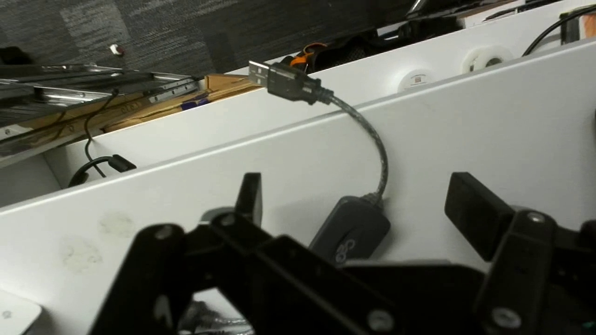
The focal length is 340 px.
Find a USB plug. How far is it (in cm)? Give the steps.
Pixel: (288, 84)
Edge pixels: (248, 69), (331, 97)
Span in the image = √((331 - 248)² + (97 - 69)²) = 88 px
Physical span ≈ 4.7 cm
Depth = focal length · physical span / span in the image = 340 · 4.7 / 88 = 18.2 cm
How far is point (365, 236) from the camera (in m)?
0.195
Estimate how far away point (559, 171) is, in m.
0.201
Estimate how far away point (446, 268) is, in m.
0.094
